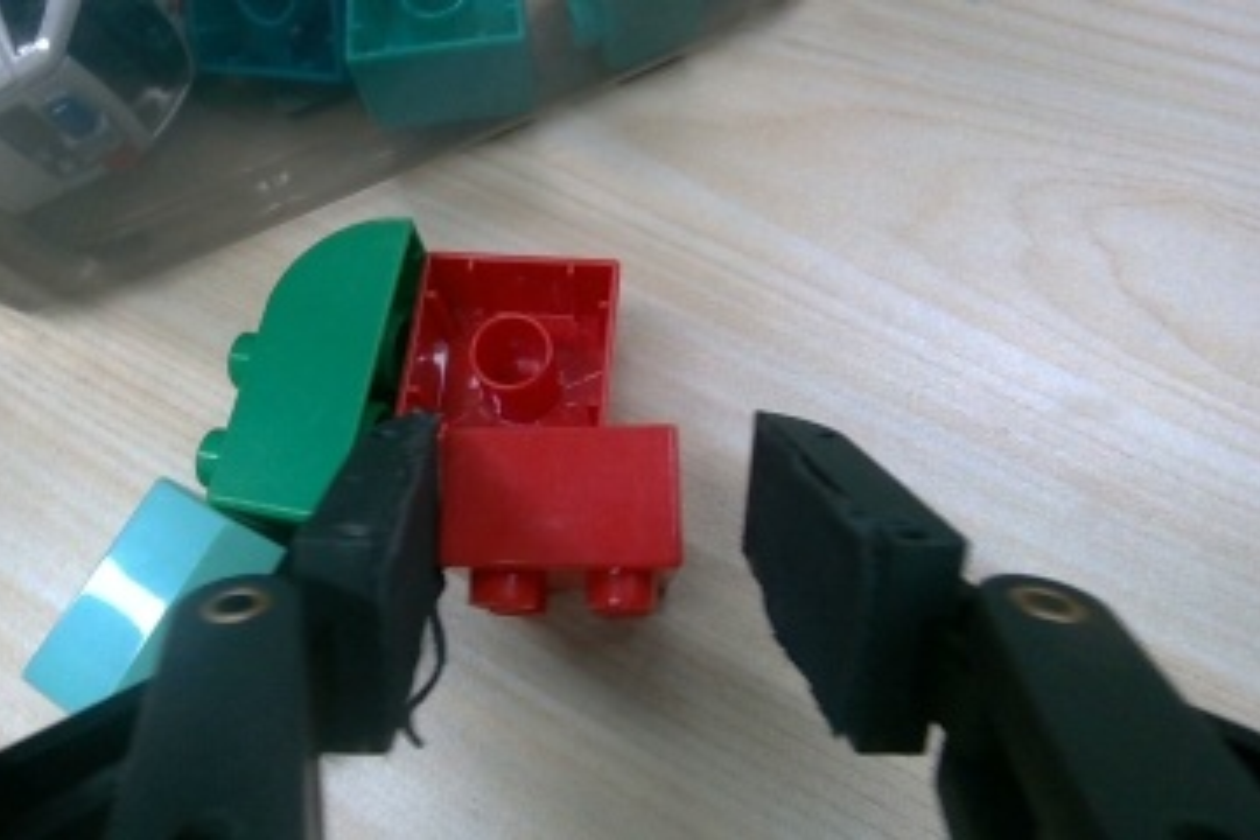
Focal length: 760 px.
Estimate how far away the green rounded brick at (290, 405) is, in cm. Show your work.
Actual span ≈ 5.0 cm
Opposite edges: (217, 509), (414, 233)
Span in pixels = √((414 − 217)² + (509 − 233)²) = 339 px
Distance = focal length × actual span / span in pixels = 760 × 5.0 / 339 = 11.2 cm
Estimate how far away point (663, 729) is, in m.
0.118
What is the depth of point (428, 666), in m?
0.125
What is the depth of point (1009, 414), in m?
0.127
